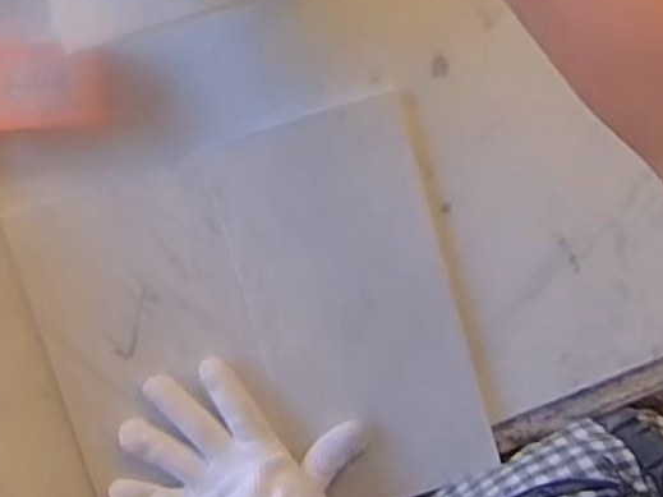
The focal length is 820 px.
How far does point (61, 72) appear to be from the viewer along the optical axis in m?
0.566

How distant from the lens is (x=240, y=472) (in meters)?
0.606

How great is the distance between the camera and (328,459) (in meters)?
0.615

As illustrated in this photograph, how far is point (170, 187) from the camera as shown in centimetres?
59.9

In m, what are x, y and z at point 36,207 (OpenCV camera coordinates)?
(-0.212, -0.029, 0.587)

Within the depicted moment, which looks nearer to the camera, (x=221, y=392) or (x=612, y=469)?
(x=612, y=469)

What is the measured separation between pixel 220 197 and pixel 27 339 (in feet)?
0.585

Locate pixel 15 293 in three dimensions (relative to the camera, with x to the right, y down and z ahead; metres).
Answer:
(-0.232, 0.033, 0.601)

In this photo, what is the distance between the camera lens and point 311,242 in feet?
2.012

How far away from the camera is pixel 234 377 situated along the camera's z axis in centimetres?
61.2

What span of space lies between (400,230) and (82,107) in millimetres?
245

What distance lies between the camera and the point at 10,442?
62.3cm

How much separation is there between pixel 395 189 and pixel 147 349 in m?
0.220

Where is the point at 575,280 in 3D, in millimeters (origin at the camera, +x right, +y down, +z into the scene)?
(190, 25, 643)

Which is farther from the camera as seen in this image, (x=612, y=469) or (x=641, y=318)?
(x=641, y=318)

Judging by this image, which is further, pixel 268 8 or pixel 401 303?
pixel 401 303

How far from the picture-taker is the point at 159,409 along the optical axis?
607 millimetres

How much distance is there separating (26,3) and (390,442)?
0.416 meters

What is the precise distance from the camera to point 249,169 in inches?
23.65

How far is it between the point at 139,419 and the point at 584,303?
0.355m

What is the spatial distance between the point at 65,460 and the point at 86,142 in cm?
24.3
